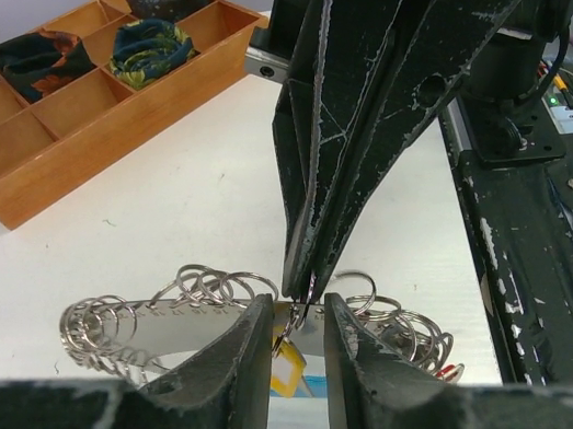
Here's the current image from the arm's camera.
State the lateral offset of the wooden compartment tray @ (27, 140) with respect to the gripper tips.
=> Left 0.285 metres.
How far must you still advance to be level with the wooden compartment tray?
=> Around 0.291 metres.
